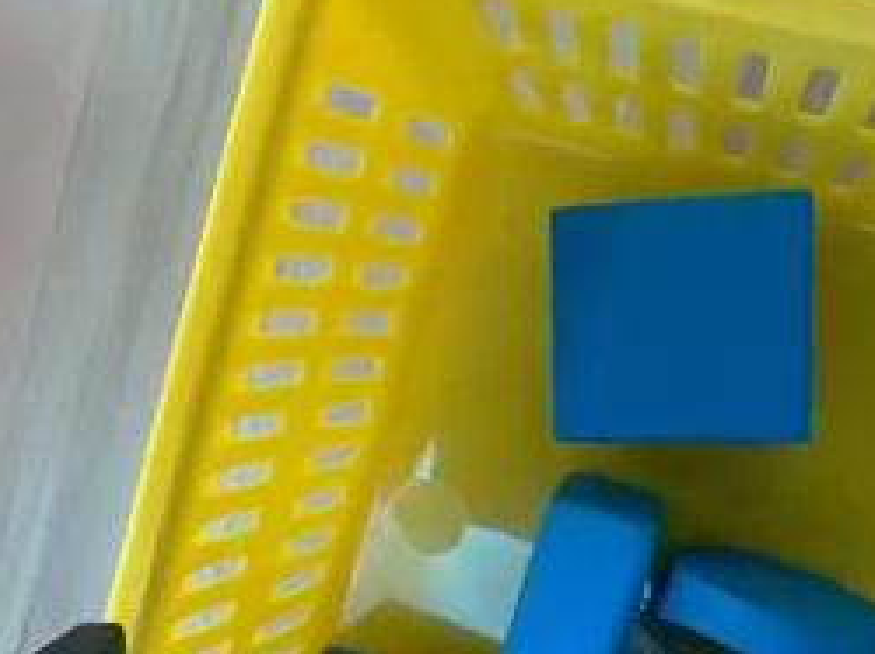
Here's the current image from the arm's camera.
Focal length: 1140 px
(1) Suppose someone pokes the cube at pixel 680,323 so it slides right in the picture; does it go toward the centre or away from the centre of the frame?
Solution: away from the centre
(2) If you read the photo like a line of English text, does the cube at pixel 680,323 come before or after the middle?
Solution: after
